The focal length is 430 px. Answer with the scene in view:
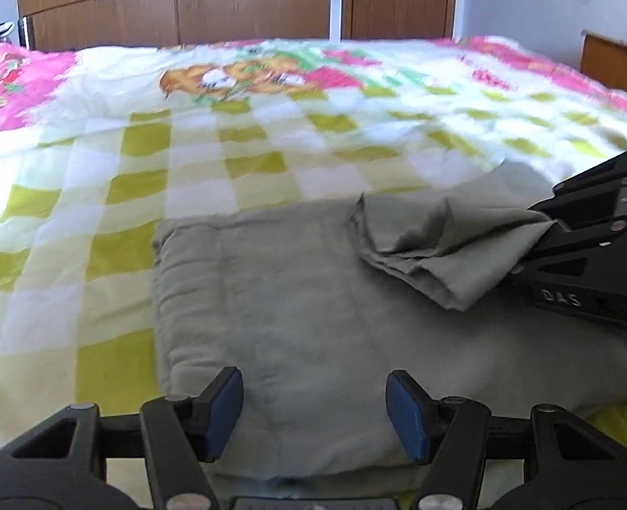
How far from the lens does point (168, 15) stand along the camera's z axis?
6.134ft

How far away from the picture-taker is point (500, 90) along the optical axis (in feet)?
2.371

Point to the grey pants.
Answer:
(287, 293)

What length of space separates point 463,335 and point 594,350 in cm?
6.6

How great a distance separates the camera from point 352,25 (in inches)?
104.11

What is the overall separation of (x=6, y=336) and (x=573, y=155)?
610mm

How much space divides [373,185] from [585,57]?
69.62 inches

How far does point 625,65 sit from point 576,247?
1.759m

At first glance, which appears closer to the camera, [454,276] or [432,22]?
[454,276]

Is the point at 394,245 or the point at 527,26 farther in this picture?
the point at 527,26

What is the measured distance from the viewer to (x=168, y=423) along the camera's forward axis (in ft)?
0.277

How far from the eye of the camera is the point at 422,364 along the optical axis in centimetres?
16.0

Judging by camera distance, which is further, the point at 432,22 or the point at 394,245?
the point at 432,22

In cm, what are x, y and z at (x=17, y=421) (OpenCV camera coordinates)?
(-14.9, 8.1, 16.6)

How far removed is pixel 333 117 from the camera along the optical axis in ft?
1.735

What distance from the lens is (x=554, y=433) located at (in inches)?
2.94

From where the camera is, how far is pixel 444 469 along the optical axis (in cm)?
6.7

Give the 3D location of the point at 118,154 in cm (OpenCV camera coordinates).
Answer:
(-21.1, -11.1, 42.7)
